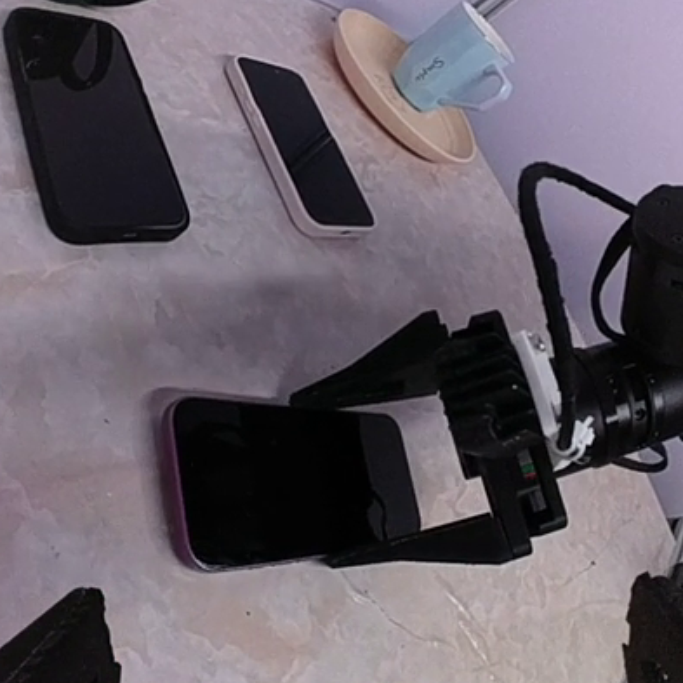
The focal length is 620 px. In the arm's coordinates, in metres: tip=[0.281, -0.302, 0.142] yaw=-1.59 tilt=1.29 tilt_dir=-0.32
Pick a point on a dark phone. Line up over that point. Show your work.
Dark phone: pixel (280, 484)
Going straight down, the gripper lands at: (84, 668)
Error right in the image ≈ 0.069 m
Error up in the image ≈ 0.092 m
Image right, in the arm's axes = (cos(yaw), sin(yaw)) = (cos(-1.59), sin(-1.59)) = (-0.019, -1.000)
Image up, in the arm's axes = (-sin(yaw), cos(yaw)) = (1.000, -0.019)
Move = error right · image right + error up · image up = 0.069 · (-0.019, -1.000) + 0.092 · (1.000, -0.019) = (0.091, -0.071) m
Goal = tip + move = (0.281, -0.302) + (0.091, -0.071) = (0.372, -0.373) m
Distance to move = √(0.091² + (-0.071)²) = 0.115 m
Lined up already (within 0.02 m)? 0.115 ≥ 0.02, so no
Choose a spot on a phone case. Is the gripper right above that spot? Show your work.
Phone case: pixel (318, 232)
Going straight down, the gripper lands at: (84, 668)
Error right in the image ≈ 0.084 m
Error up in the image ≈ 0.265 m
Image right, in the arm's axes = (cos(yaw), sin(yaw)) = (cos(-1.59), sin(-1.59)) = (-0.019, -1.000)
Image up, in the arm's axes = (-sin(yaw), cos(yaw)) = (1.000, -0.019)
Move = error right · image right + error up · image up = 0.084 · (-0.019, -1.000) + 0.265 · (1.000, -0.019) = (0.263, -0.089) m
Goal = tip + move = (0.281, -0.302) + (0.263, -0.089) = (0.544, -0.391) m
Distance to move = √(0.263² + (-0.089)²) = 0.278 m
Lined up (within 0.02 m)? 0.278 ≥ 0.02, so no
